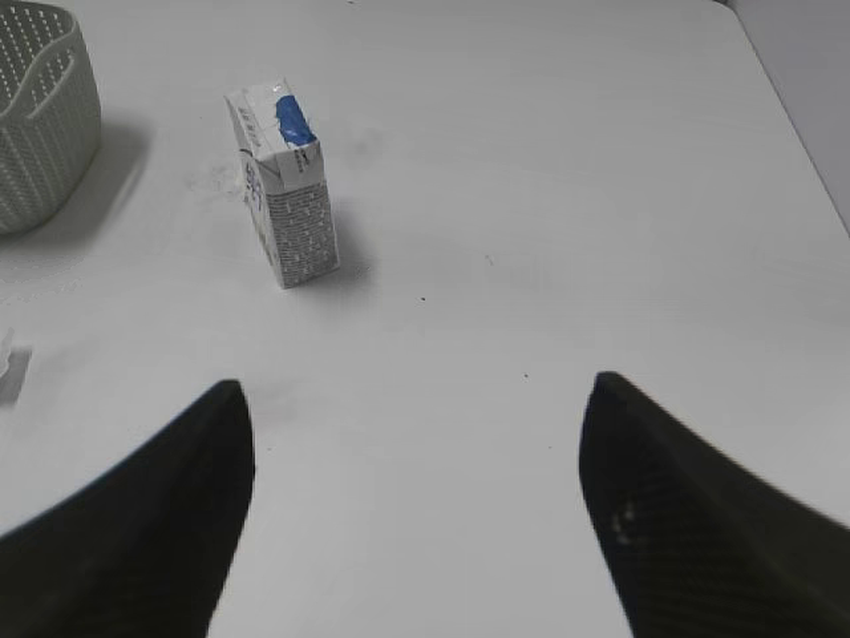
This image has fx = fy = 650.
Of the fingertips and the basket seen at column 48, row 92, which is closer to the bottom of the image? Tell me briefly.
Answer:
The fingertips are closer to the bottom edge than the basket seen at column 48, row 92.
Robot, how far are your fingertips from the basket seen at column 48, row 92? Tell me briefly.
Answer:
40.2 cm away.
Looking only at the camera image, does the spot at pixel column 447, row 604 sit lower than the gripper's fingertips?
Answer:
Yes.
